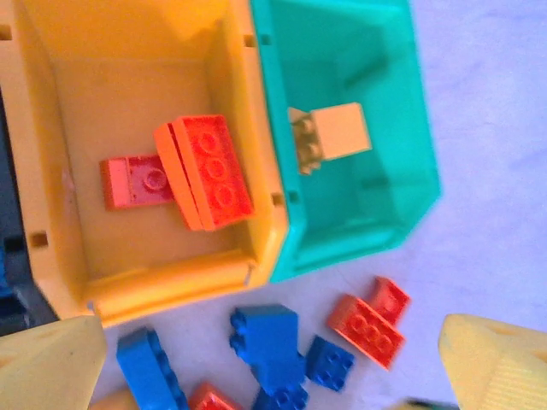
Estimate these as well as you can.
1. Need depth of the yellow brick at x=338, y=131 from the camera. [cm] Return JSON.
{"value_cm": 21.7}
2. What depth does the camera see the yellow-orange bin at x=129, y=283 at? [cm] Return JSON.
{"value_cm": 19.3}
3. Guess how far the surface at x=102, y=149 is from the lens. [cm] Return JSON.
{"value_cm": 22.0}
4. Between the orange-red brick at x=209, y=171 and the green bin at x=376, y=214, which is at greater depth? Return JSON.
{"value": "green bin"}
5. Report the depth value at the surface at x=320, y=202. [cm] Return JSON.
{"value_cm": 28.3}
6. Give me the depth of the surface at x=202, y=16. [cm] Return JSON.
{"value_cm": 19.4}
